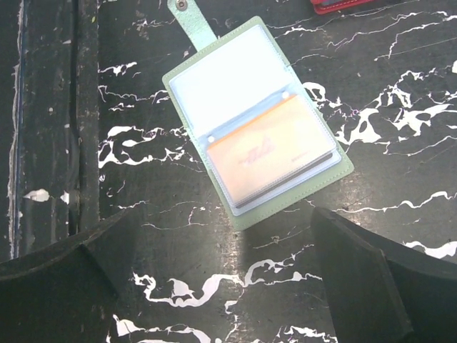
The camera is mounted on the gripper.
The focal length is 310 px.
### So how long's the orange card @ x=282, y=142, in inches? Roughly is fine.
3 inches.

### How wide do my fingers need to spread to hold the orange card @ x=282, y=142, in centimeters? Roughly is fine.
5 centimeters.

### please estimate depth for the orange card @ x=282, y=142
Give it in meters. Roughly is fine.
0.24 meters.

